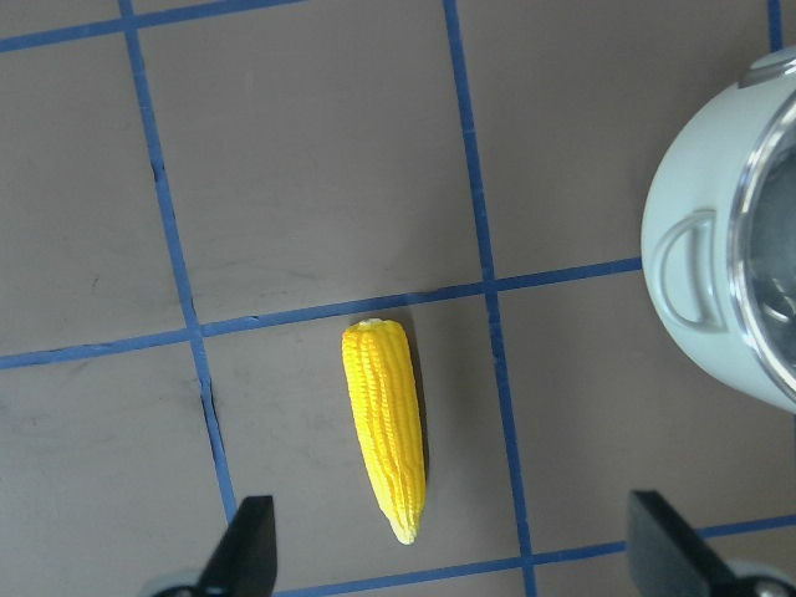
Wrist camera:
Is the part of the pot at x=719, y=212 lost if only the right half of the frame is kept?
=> No.
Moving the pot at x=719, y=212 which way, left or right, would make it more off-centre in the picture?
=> Right.
